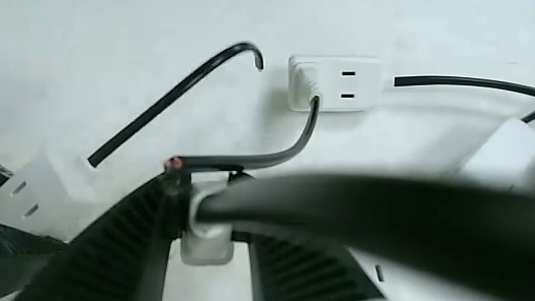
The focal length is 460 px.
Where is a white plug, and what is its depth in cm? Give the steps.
Position in the image: (349, 83)
Edges: (289, 82), (383, 85)
Size in pixels = √((383 - 289)² + (85 - 82)²) = 94 px
Real size ≈ 5.2 cm
Distance from the camera = focal length · real size / size in pixels = 460 · 5.2 / 94 = 25.4 cm
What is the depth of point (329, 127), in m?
0.264
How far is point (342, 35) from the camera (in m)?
0.304
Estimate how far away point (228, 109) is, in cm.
27.8
